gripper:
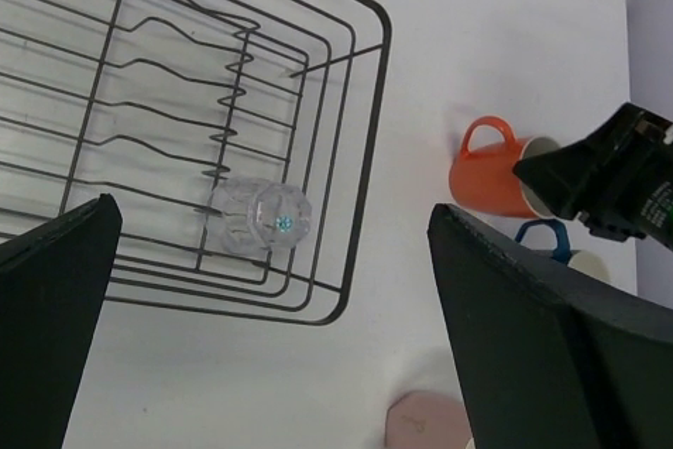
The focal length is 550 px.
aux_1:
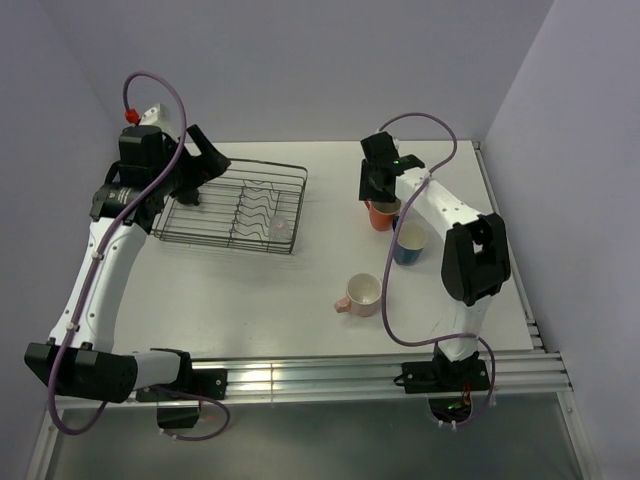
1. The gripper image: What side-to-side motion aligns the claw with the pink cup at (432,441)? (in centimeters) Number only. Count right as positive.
12.4
